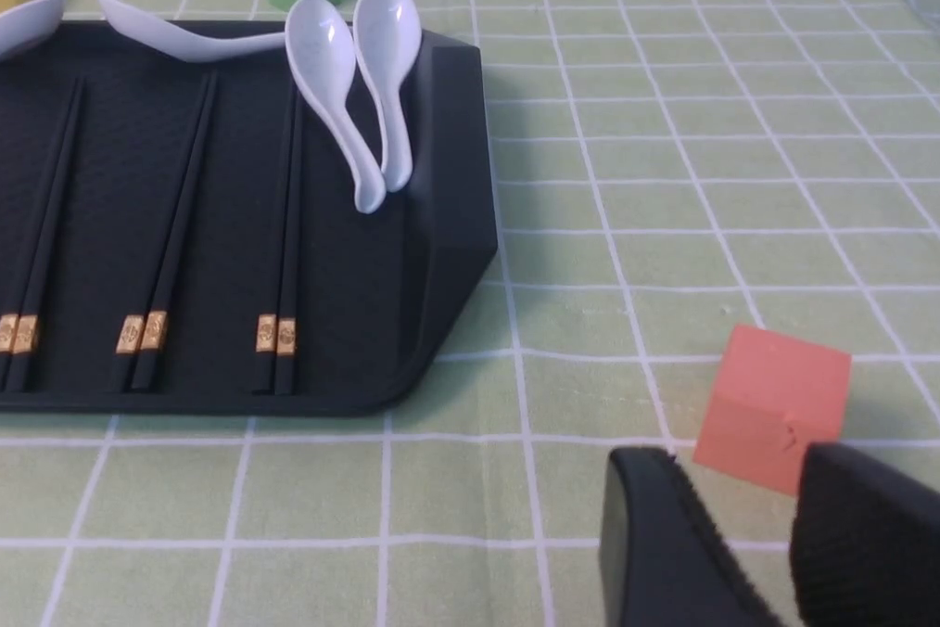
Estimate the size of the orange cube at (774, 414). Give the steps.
Real span ≈ 5.1 cm
Edge pixels: (754, 484), (797, 338)
Span in pixels = sqrt((797 - 754)^2 + (484 - 338)^2) = 152 px
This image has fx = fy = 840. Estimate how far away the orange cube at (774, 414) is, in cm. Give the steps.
Depth = focal length * real span / span in pixels = 840 * 5.1 / 152 = 28.2 cm
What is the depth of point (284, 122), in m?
0.449
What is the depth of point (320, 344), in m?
0.332
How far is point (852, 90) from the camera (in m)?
0.475
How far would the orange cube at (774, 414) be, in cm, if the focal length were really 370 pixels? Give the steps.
Depth = focal length * real span / span in pixels = 370 * 5.1 / 152 = 12.4 cm
